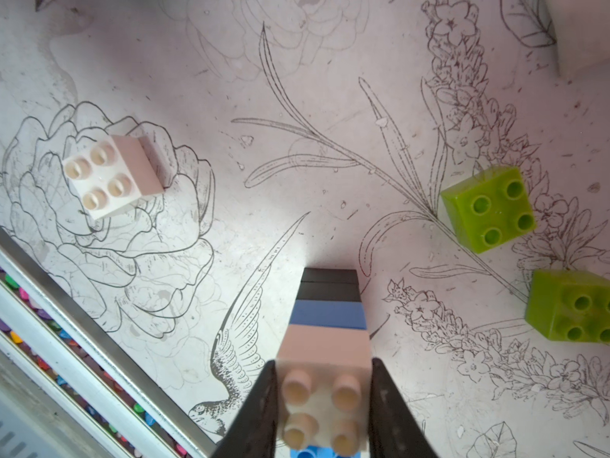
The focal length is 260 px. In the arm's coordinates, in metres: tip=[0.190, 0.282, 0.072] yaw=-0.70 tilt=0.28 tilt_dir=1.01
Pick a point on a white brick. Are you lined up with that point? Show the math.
White brick: pixel (325, 405)
Spot straight below the gripper: (324, 375)
Offset right in the picture ~ 0.001 m
Offset up in the picture ~ -0.002 m
Picture right, in the arm's axes = (cos(yaw), sin(yaw)) = (cos(-0.70), sin(-0.70)) = (0.765, -0.644)
Picture up, in the arm's axes = (-sin(yaw), cos(yaw)) = (0.644, 0.765)
Move = offset right * picture right + offset up * picture up = 0.001 * (0.765, -0.644) + (-0.002) * (0.644, 0.765) = (-0.001, -0.002) m
Target = tip + move = (0.190, 0.282) + (-0.001, -0.002) = (0.189, 0.280) m
Length of the move = sqrt((-0.001)**2 + (-0.002)**2) = 0.002 m
Lined up (within 0.02 m)? 0.002 < 0.02, so yes
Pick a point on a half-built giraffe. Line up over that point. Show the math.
Half-built giraffe: pixel (326, 315)
Spot straight below the gripper: (324, 375)
Offset right in the picture ~ 0.001 m
Offset up in the picture ~ 0.011 m
Picture right, in the arm's axes = (cos(yaw), sin(yaw)) = (cos(-0.70), sin(-0.70)) = (0.765, -0.644)
Picture up, in the arm's axes = (-sin(yaw), cos(yaw)) = (0.644, 0.765)
Move = offset right * picture right + offset up * picture up = 0.001 * (0.765, -0.644) + 0.011 * (0.644, 0.765) = (0.008, 0.008) m
Target = tip + move = (0.190, 0.282) + (0.008, 0.008) = (0.198, 0.290) m
Length of the move = sqrt(0.008**2 + 0.008**2) = 0.011 m
Lined up to begin with (within 0.02 m)? 0.011 < 0.02, so yes
